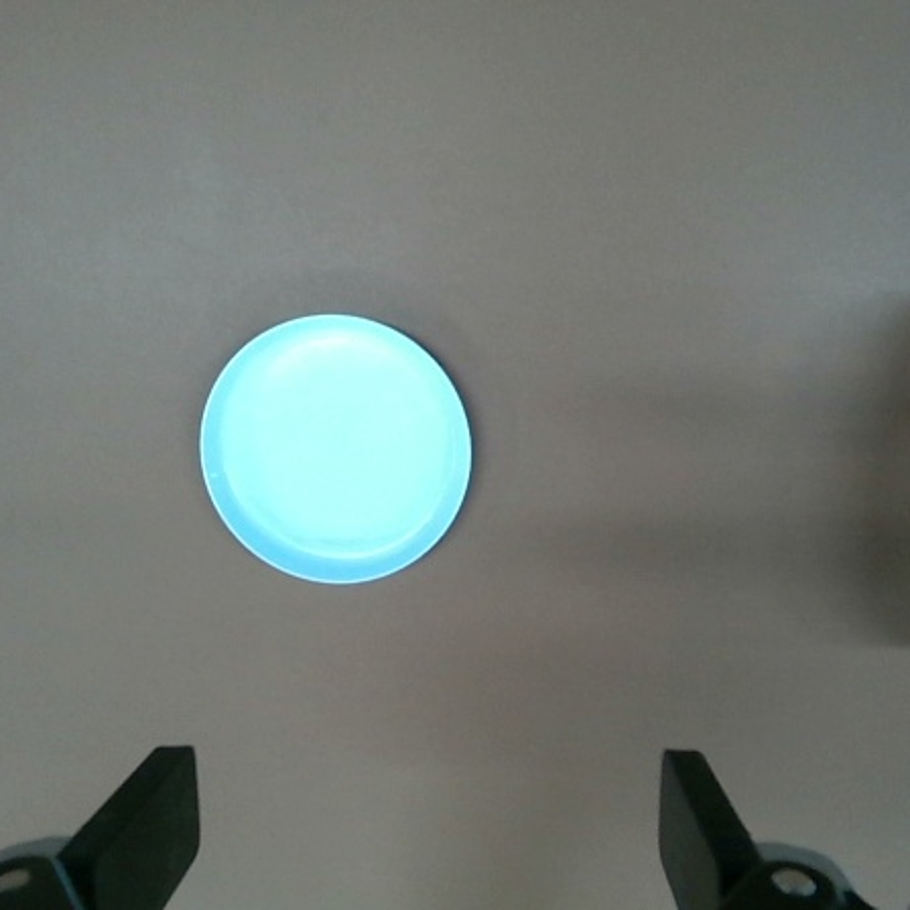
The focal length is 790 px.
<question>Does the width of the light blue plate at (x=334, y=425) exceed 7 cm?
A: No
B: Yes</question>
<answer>B</answer>
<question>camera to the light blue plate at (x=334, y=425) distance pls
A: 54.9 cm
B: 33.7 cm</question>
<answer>A</answer>
